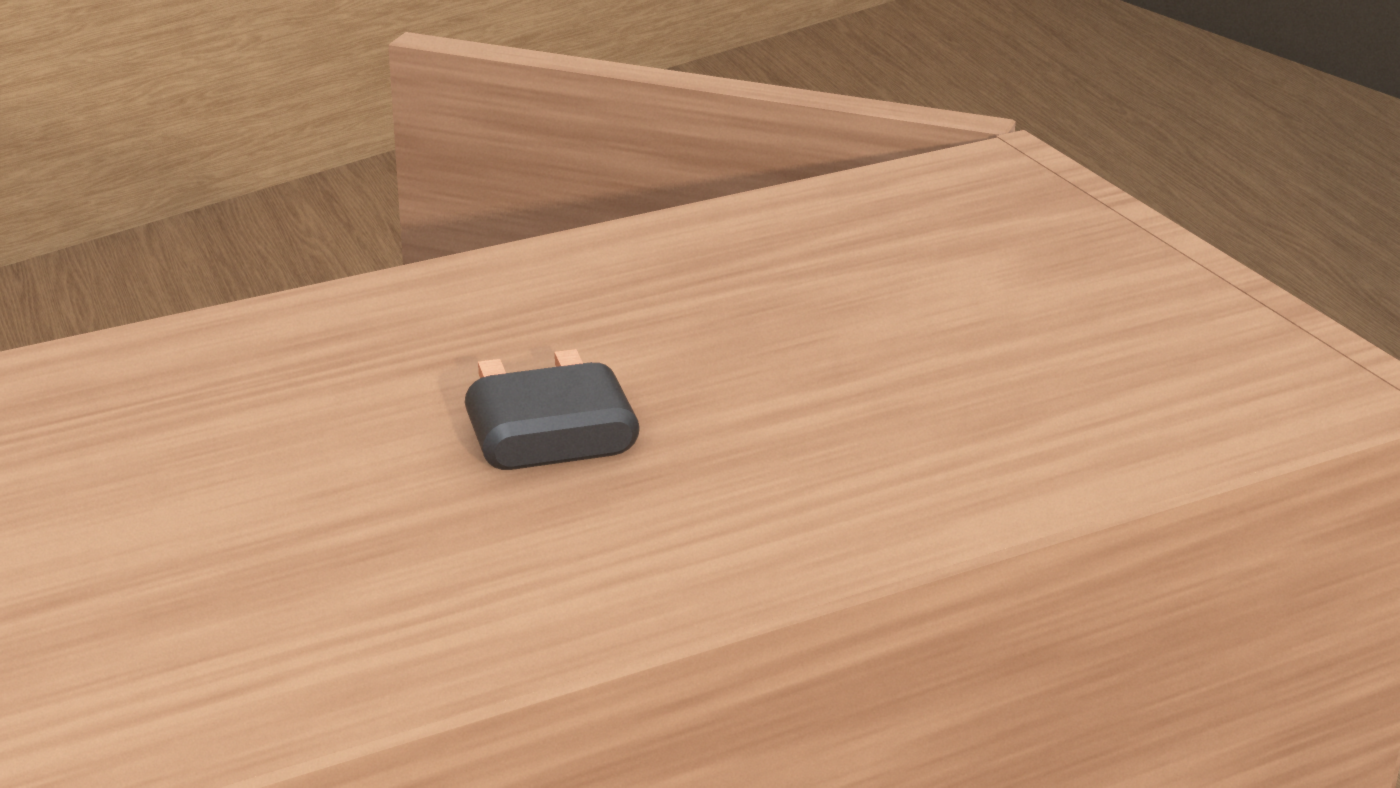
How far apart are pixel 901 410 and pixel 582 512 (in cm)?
10.2

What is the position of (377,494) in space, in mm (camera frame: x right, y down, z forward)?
(-84, 26, 588)

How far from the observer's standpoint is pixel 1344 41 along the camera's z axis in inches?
169.57

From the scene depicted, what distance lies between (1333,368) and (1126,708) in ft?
0.396

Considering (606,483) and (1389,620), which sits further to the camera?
(1389,620)

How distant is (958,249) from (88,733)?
33.1cm

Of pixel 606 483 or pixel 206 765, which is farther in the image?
pixel 606 483

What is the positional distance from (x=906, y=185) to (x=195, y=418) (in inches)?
10.32

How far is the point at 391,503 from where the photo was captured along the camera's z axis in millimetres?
584

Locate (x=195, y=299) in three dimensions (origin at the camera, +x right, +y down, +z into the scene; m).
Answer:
(-0.788, -0.148, 3.507)

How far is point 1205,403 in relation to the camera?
0.632 metres

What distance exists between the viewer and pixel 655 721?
53.2 centimetres

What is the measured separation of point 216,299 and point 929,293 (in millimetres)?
2938

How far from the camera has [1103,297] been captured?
68.8 cm

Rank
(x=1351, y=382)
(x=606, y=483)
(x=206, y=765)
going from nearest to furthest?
(x=206, y=765)
(x=606, y=483)
(x=1351, y=382)

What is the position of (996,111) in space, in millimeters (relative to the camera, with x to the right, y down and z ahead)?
(552, -526, 4186)

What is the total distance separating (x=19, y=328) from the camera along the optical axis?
3.421 m

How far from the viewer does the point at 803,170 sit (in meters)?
0.834

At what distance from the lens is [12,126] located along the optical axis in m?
3.518

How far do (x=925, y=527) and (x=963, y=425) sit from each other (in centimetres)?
5.4

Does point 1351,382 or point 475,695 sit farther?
point 1351,382

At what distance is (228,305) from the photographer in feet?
2.232

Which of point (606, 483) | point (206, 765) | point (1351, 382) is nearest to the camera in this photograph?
point (206, 765)
